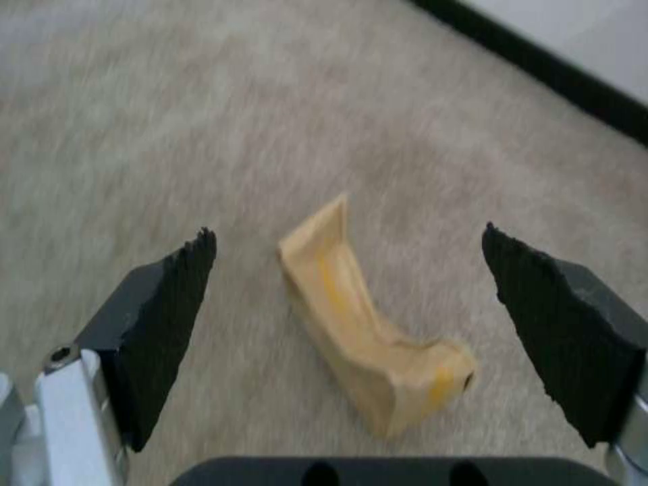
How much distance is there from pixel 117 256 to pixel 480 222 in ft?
1.440

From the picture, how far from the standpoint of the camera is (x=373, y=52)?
0.643 metres

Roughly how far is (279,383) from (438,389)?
13.5cm

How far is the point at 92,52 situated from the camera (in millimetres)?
471

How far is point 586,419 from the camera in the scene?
8.3 centimetres

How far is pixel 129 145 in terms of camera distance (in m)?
0.396

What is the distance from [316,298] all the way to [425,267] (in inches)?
7.09

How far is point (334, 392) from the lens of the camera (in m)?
0.295

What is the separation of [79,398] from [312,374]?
251 millimetres

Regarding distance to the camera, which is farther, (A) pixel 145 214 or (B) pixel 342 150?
(B) pixel 342 150

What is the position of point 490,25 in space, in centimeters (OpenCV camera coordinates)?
(37.1, -36.6, 73.0)

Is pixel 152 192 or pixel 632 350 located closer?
pixel 632 350

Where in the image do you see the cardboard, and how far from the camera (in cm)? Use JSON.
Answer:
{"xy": [368, 331], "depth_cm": 27.8}

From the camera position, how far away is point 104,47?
1.588 ft

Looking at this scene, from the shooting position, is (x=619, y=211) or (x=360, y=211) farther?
(x=619, y=211)

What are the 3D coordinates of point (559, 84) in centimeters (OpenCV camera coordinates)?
(50.5, -25.6, 70.0)

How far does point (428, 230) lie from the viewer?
424mm

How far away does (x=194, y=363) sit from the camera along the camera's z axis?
28.4 cm
